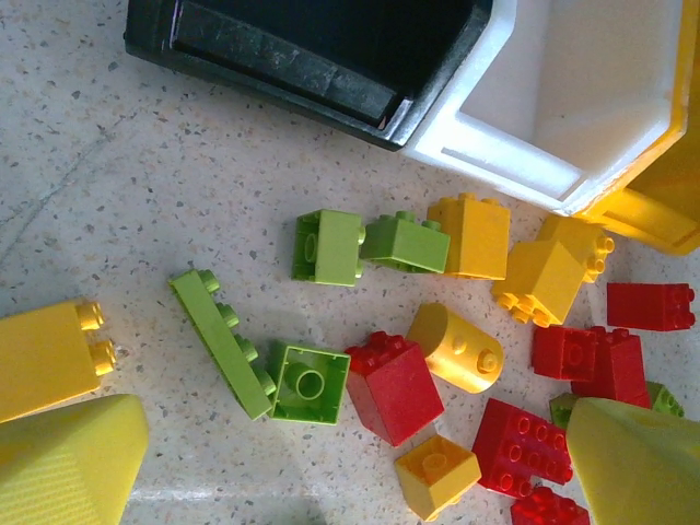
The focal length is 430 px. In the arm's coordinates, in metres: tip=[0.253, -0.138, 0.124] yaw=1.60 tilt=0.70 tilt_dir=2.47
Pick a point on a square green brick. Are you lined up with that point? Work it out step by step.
Square green brick: pixel (310, 376)
Going straight down, the gripper lands at: (255, 356)
Gap right in the image ≈ 0.028 m
Gap up in the image ≈ -0.014 m
Image right, in the arm's axes = (cos(yaw), sin(yaw)) = (cos(1.60), sin(1.60)) = (-0.029, 1.000)
Image up, in the arm's axes = (-sin(yaw), cos(yaw)) = (-1.000, -0.029)
Move = gap right × image right + gap up × image up = 0.028 × (-0.029, 1.000) + (-0.014) × (-1.000, -0.029) = (0.013, 0.028) m
Goal = tip + move = (0.253, -0.138) + (0.013, 0.028) = (0.266, -0.110) m
Distance to move = √(0.013² + 0.028²) = 0.031 m
Lined up (within 0.02 m)? 0.031 ≥ 0.02, so no
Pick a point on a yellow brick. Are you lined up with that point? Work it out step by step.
Yellow brick: pixel (477, 224)
Going straight down, the gripper lands at: (255, 356)
Gap right in the image ≈ 0.113 m
Gap up in the image ≈ 0.058 m
Image right, in the arm's axes = (cos(yaw), sin(yaw)) = (cos(1.60), sin(1.60)) = (-0.029, 1.000)
Image up, in the arm's axes = (-sin(yaw), cos(yaw)) = (-1.000, -0.029)
Move = gap right × image right + gap up × image up = 0.113 × (-0.029, 1.000) + 0.058 × (-1.000, -0.029) = (-0.061, 0.111) m
Goal = tip + move = (0.253, -0.138) + (-0.061, 0.111) = (0.192, -0.027) m
Distance to move = √((-0.061)² + 0.111²) = 0.127 m
Lined up (within 0.02 m)? 0.127 ≥ 0.02, so no
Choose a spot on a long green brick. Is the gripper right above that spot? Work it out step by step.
Long green brick: pixel (212, 317)
Going straight down, the gripper lands at: (255, 356)
Gap right in the image ≈ -0.017 m
Gap up in the image ≈ 0.015 m
Image right, in the arm's axes = (cos(yaw), sin(yaw)) = (cos(1.60), sin(1.60)) = (-0.029, 1.000)
Image up, in the arm's axes = (-sin(yaw), cos(yaw)) = (-1.000, -0.029)
Move = gap right × image right + gap up × image up = -0.017 × (-0.029, 1.000) + 0.015 × (-1.000, -0.029) = (-0.015, -0.017) m
Goal = tip + move = (0.253, -0.138) + (-0.015, -0.017) = (0.238, -0.155) m
Distance to move = √((-0.015)² + (-0.017)²) = 0.023 m
Lined up (within 0.02 m)? 0.023 ≥ 0.02, so no
